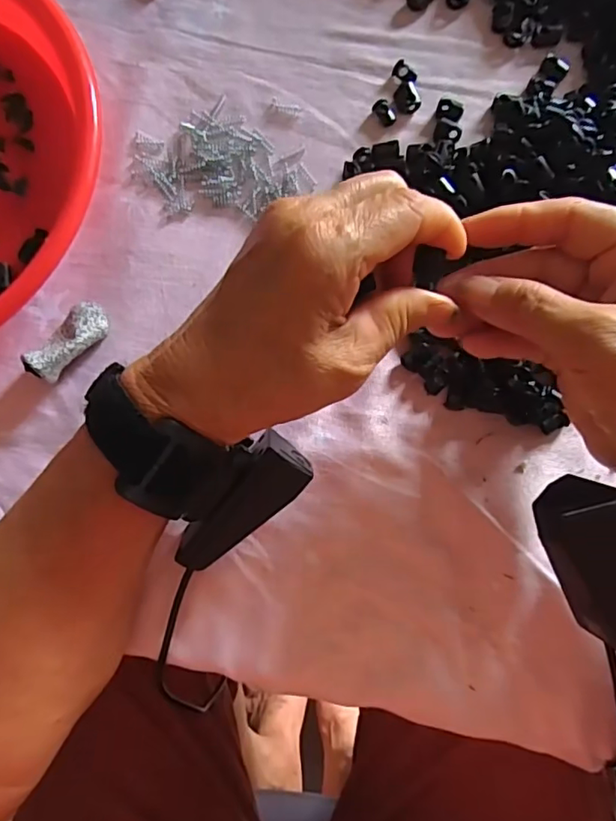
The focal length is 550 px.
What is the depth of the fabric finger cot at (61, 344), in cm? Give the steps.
Edges: (32, 374), (102, 308)
Real span: about 5.0 cm
Span in the image = sqrt((102 - 32)^2 + (374 - 308)^2) = 96 px
Depth = focal length * real span / span in the image = 550 * 5.0 / 96 = 28.6 cm
